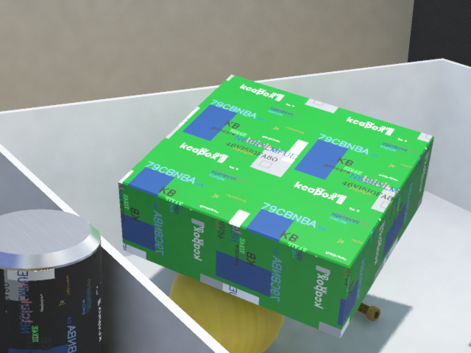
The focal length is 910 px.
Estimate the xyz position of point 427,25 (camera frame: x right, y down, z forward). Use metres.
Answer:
(0.910, -0.718, 4.309)

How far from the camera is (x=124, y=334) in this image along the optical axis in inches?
15.11

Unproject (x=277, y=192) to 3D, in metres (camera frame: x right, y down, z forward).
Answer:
(0.022, 0.008, 0.468)

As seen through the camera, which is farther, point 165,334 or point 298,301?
point 298,301

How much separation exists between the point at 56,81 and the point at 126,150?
2778mm

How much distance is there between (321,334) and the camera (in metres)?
0.557

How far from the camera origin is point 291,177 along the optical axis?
0.478 m

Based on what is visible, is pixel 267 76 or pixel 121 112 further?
pixel 267 76

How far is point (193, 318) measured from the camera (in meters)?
0.490

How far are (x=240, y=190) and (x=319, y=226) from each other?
0.048 m

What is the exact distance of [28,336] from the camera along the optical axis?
1.170ft

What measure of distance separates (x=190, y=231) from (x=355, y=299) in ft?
0.296

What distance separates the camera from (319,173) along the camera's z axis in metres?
0.481

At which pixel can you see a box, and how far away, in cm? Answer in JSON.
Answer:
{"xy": [277, 200], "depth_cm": 46.3}

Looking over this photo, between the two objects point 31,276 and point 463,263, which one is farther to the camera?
point 463,263

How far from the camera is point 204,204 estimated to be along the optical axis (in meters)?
0.459

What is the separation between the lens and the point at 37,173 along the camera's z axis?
23.26 inches

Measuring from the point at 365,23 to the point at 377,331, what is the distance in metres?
3.752
